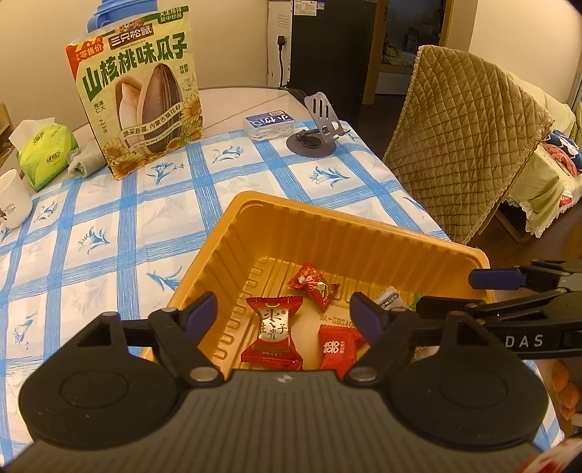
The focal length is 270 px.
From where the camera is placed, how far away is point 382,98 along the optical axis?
264.0 cm

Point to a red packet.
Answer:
(336, 346)

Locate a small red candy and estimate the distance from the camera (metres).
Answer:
(314, 285), 0.254 metres

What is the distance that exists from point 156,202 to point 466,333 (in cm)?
37.7

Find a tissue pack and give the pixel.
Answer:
(44, 153)

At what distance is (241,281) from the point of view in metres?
0.267

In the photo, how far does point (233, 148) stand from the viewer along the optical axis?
1.453 feet

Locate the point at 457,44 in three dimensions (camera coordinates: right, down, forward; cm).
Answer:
(110.7, -118.2, 115.9)

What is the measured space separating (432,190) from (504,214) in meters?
1.219

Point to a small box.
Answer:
(270, 124)

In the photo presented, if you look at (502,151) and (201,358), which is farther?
(502,151)

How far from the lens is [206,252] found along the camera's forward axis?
0.220 metres

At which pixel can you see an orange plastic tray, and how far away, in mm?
(327, 226), 258 mm

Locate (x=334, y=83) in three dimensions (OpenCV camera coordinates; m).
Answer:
(0.169, -0.493, 0.811)

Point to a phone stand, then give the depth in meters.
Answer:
(311, 147), 0.448 meters

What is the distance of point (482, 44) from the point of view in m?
1.044

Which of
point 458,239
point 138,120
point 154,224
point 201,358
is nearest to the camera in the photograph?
point 201,358

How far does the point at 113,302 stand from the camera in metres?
0.248

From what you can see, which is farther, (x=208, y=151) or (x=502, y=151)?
(x=502, y=151)

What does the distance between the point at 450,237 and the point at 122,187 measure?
0.828m

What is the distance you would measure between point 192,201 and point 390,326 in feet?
1.066

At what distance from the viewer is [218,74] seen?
37.57 inches

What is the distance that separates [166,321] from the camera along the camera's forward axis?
87 millimetres
